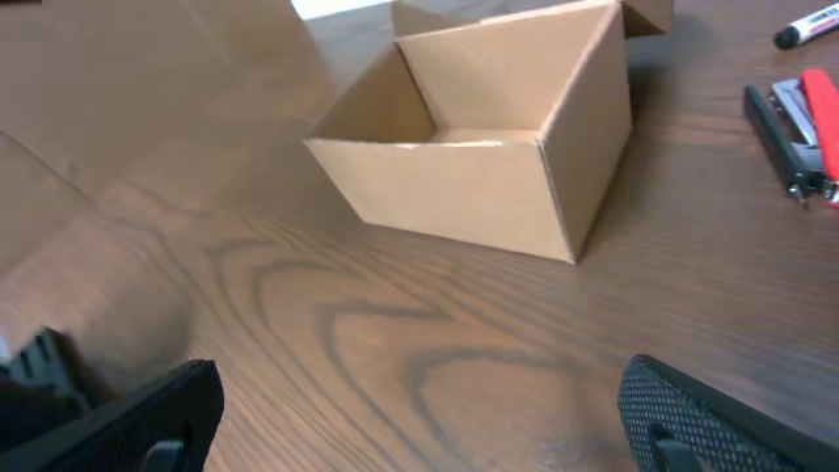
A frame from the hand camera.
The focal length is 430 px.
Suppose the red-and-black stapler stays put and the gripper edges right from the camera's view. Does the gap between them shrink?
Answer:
Yes.
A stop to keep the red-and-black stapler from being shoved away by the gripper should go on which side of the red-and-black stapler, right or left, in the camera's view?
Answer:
Right.
